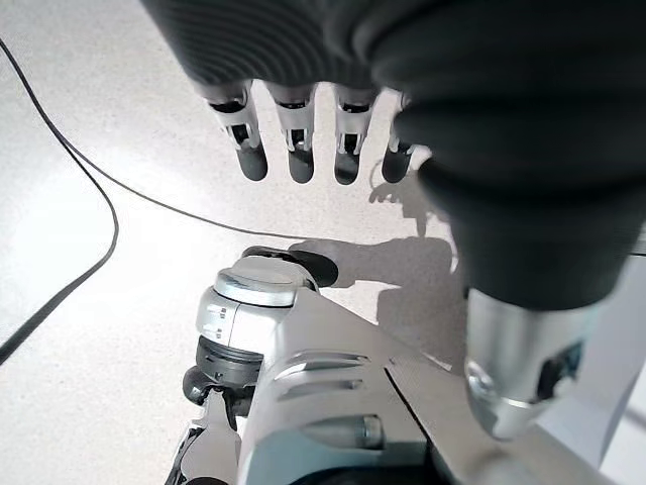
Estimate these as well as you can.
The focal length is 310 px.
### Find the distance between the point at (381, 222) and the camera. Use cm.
69.0 centimetres

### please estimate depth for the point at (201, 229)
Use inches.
23.9 inches

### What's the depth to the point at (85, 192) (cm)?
57.4 centimetres

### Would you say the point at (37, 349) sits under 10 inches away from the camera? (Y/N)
N

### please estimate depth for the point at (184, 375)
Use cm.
60.4 centimetres

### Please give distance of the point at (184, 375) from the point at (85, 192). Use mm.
385 millimetres

